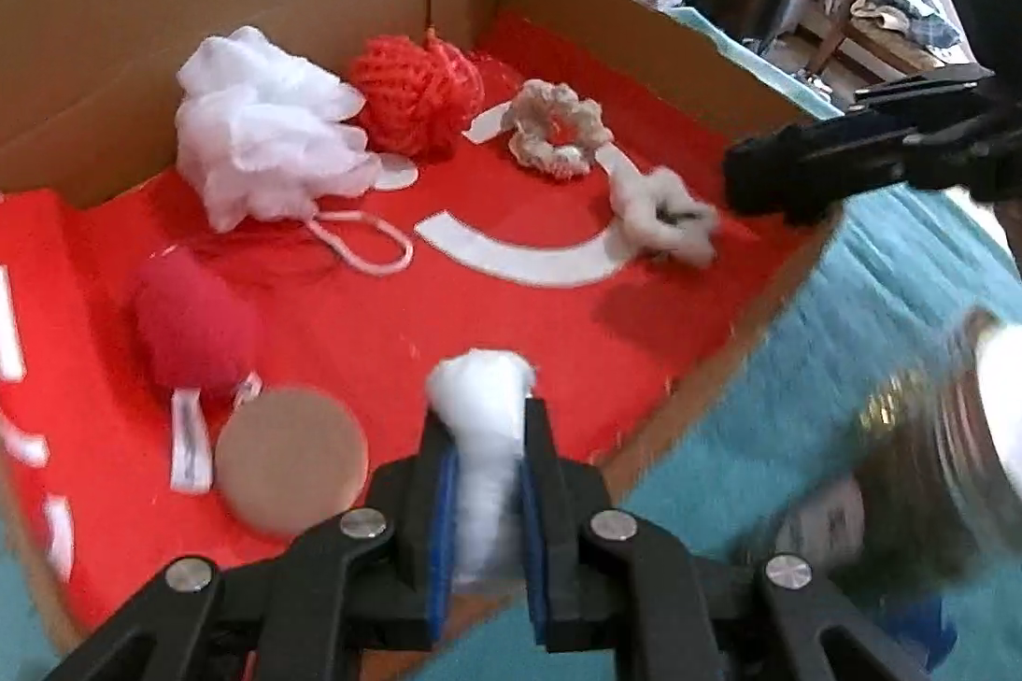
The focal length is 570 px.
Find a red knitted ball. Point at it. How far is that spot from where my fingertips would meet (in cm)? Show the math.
Where the fingertips would meet: at (483, 419), depth ≈ 13.1 cm
Red knitted ball: at (424, 92), depth ≈ 26.2 cm
Forward = object depth − fingertip depth = 26.2 − 13.1 = 13.1 cm
Right of the fingertips ≈ -2.8 cm
Down from the fingertips ≈ -11.9 cm
Distance = √(forward² + right² + down²) = √(13.1² + (-2.8)² + (-11.9)²) = 17.9 cm
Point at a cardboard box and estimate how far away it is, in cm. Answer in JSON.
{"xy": [50, 67], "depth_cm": 19.0}
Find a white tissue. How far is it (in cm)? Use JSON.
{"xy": [475, 391], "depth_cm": 10.5}
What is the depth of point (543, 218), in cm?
27.7
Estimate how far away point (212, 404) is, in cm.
18.8
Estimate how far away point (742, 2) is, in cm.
144.3
